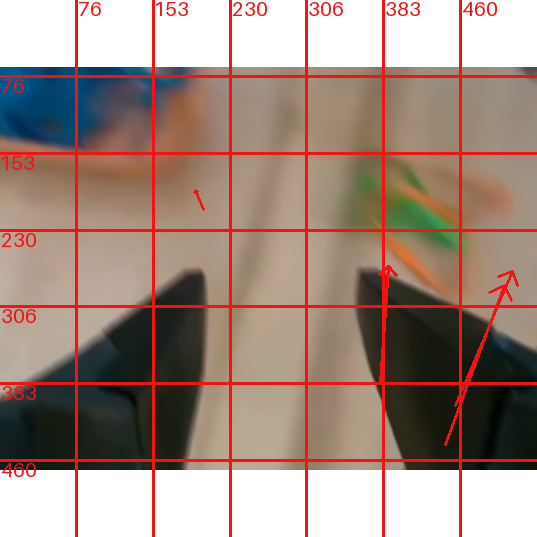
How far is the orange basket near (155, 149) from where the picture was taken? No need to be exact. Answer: approximately 0.27m
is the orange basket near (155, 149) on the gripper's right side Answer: no
